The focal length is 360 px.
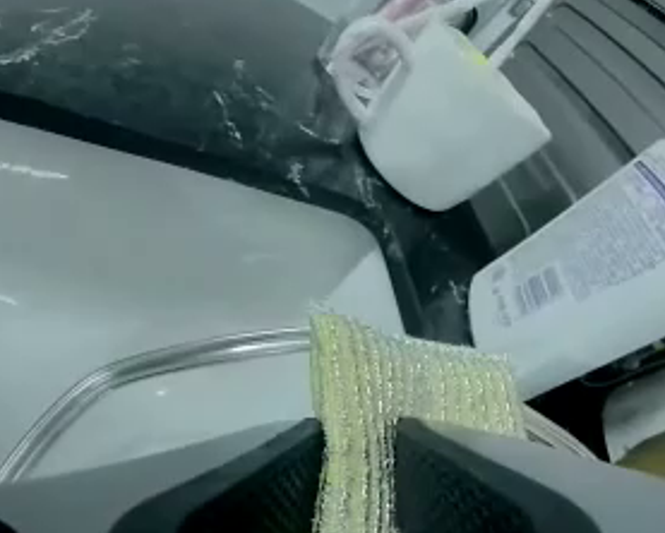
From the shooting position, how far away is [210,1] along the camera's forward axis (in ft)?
0.73

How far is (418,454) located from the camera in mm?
95

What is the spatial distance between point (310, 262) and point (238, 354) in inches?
2.91

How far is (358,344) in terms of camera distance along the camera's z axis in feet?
0.41

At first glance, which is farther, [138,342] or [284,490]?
[138,342]

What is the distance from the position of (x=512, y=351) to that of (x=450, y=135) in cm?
11.9

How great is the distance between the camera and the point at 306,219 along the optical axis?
0.20 meters

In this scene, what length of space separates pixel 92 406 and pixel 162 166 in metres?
0.12

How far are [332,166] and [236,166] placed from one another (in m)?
0.06

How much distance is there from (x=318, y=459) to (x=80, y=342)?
0.429ft

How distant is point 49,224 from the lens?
141 millimetres

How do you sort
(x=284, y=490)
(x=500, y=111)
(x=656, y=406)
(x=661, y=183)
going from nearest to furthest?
(x=284, y=490), (x=661, y=183), (x=500, y=111), (x=656, y=406)

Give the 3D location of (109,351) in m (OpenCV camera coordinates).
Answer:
(-0.108, 0.042, 0.164)

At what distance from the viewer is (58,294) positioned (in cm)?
15.5

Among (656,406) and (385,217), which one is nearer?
(385,217)

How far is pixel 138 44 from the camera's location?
15.6 cm

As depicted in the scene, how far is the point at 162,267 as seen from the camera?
0.17 m

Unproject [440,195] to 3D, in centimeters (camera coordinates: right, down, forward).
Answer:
(6.7, -4.4, 21.6)

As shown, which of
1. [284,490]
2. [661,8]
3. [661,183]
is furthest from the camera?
[661,8]

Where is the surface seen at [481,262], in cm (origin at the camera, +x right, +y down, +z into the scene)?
(10.3, -0.2, 23.9)

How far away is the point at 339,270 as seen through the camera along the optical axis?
0.23 meters

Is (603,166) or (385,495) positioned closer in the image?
(385,495)

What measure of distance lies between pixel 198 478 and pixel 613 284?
160mm
